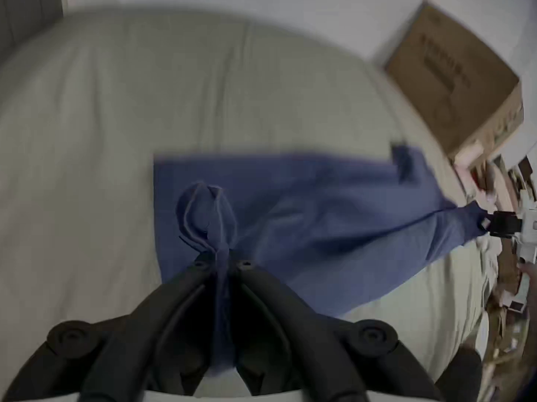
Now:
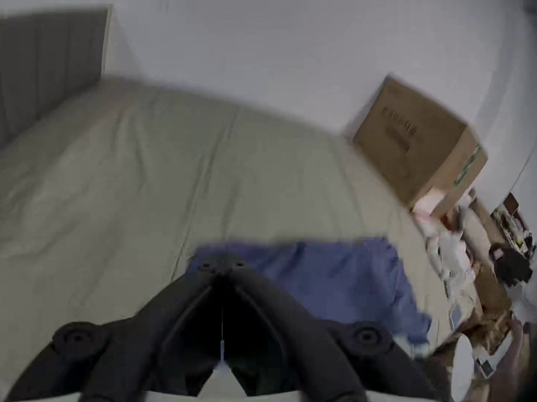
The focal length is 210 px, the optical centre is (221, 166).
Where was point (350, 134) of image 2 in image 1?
[381, 61]
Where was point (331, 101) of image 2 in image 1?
[361, 20]
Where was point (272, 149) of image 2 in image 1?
[304, 74]
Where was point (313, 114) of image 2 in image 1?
[339, 33]
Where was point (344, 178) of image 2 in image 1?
[392, 118]
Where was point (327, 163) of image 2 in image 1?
[370, 96]
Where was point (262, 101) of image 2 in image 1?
[276, 16]
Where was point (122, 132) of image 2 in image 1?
[75, 72]
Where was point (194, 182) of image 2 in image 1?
[191, 137]
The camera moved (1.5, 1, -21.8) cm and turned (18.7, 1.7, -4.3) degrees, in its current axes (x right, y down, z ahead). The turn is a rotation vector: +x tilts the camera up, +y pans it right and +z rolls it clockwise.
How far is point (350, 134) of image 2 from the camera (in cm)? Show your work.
Match in image 1: (381, 61)
Lens distortion: too large to triangulate
Depth by eye ≈ 117.6 cm
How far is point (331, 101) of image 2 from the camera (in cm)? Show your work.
Match in image 1: (361, 20)
Lens distortion: too large to triangulate
Depth by eye ≈ 104.5 cm
